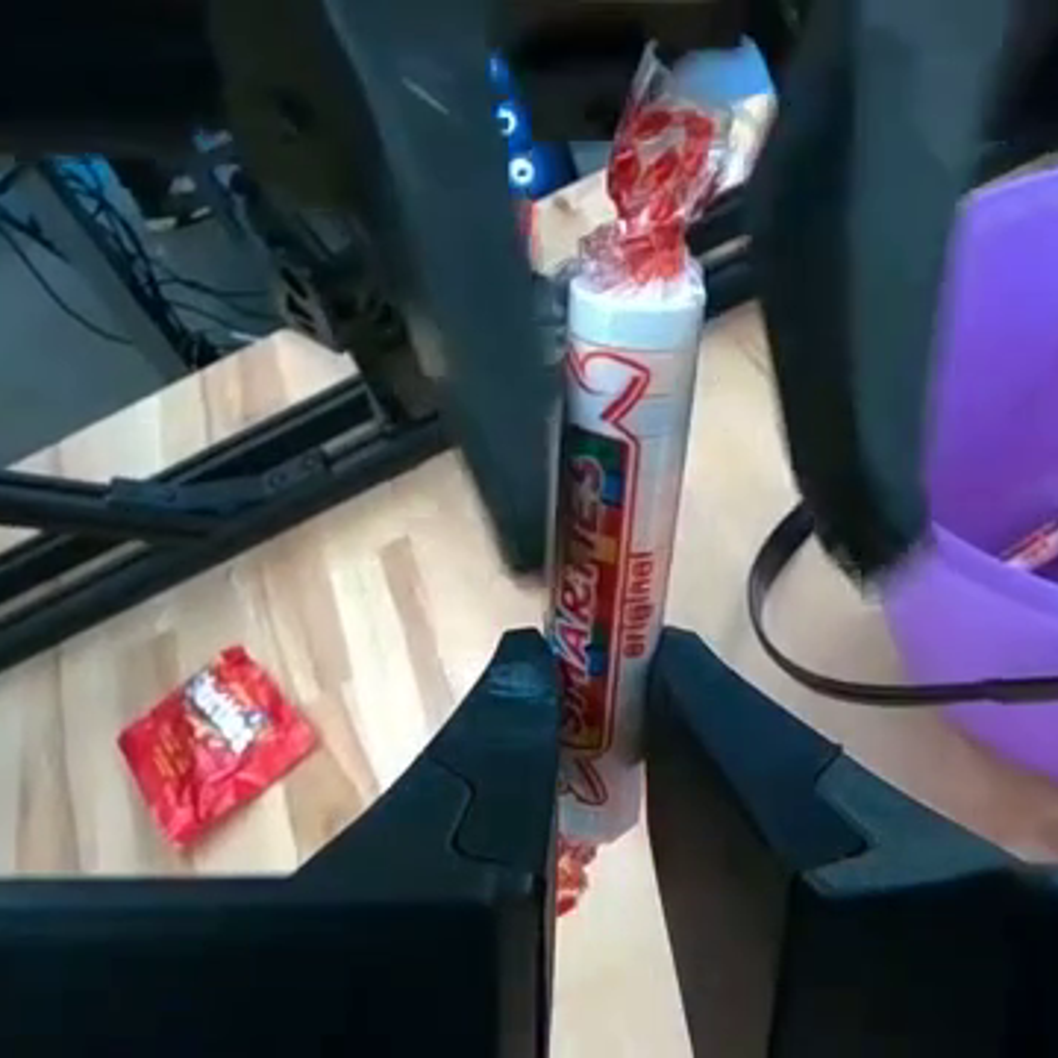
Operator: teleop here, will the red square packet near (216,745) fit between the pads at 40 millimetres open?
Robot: No
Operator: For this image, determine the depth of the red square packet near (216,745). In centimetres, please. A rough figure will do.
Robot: 43 centimetres
